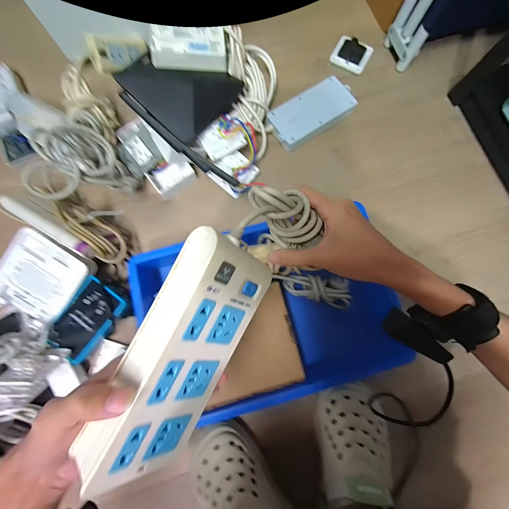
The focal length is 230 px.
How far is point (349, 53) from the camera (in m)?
0.565
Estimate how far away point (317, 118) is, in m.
0.511
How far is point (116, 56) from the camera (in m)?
0.469
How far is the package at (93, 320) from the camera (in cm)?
42.2
